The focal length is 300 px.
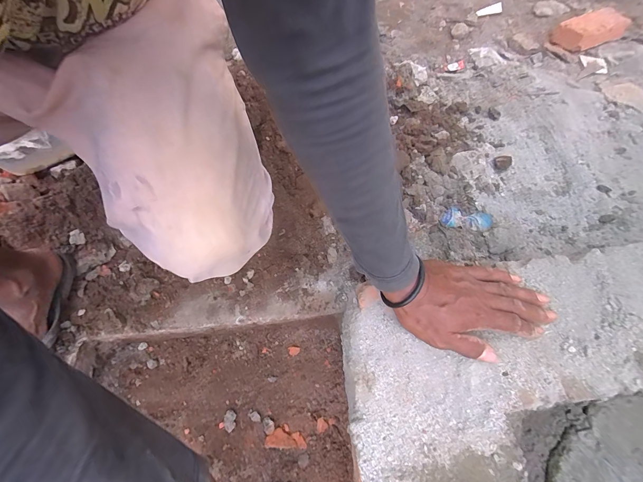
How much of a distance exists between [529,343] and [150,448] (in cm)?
39.3

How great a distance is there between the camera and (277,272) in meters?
0.57

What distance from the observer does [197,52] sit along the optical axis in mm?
315

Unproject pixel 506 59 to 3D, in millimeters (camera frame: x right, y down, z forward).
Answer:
(452, -444, 736)

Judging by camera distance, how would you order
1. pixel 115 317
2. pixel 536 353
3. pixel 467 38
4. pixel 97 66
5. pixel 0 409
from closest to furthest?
pixel 0 409, pixel 97 66, pixel 536 353, pixel 115 317, pixel 467 38

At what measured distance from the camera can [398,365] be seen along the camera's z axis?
32.0 centimetres

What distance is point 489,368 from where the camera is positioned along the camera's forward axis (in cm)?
31.5

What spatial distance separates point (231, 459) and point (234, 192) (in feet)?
1.64

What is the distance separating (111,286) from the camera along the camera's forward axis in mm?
551

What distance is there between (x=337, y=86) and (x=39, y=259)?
0.57 metres

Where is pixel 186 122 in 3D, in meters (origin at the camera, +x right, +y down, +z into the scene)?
(-0.132, -0.117, 0.295)

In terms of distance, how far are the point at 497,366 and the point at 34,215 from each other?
0.76 metres

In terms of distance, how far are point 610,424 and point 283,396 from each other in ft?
1.68

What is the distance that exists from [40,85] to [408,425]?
0.48m

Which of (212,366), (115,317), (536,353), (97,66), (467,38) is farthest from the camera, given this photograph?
(467,38)

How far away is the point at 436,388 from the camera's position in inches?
12.25

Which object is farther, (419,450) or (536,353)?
(536,353)

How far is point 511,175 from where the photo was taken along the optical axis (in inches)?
23.05

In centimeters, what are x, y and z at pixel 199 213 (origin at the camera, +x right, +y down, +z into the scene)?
(-12.0, -2.7, 29.5)

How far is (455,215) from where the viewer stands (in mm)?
544

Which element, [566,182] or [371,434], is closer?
[371,434]

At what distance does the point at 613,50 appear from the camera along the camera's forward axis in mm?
722
